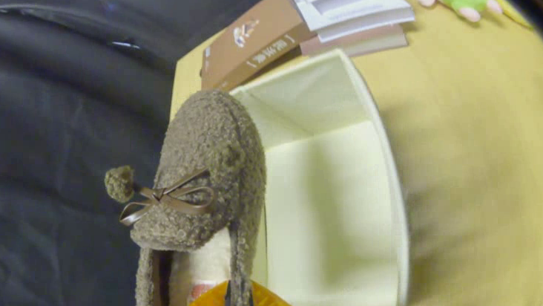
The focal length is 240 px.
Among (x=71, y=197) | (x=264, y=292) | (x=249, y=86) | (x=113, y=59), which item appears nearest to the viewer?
(x=264, y=292)

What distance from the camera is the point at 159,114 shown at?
2.475 feet

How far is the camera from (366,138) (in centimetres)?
29.2

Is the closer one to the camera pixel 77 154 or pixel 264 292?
pixel 264 292

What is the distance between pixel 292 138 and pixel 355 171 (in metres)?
0.10

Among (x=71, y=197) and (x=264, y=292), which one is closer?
(x=264, y=292)

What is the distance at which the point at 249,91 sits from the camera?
0.23 metres

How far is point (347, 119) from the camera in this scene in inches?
11.28

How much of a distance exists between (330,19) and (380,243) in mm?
354

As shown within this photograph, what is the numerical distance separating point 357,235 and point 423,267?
0.327ft

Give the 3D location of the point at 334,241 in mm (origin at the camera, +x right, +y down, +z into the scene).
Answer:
(80, 120, 274)

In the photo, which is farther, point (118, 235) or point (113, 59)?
point (113, 59)

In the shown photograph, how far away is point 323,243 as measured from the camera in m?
0.28

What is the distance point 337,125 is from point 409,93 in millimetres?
125

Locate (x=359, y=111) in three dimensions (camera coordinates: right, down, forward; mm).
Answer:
(102, -57, 268)

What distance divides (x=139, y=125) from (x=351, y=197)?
0.66 m

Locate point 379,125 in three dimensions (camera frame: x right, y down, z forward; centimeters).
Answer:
(6.4, -2.1, 13.4)

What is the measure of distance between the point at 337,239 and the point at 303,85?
20.5cm

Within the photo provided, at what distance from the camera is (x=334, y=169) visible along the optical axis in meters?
0.31

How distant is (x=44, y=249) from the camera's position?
0.31 m

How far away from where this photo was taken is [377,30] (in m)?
0.30

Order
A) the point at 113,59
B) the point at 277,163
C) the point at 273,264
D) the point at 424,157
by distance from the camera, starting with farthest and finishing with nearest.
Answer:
the point at 113,59 → the point at 277,163 → the point at 273,264 → the point at 424,157

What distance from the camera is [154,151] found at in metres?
0.70
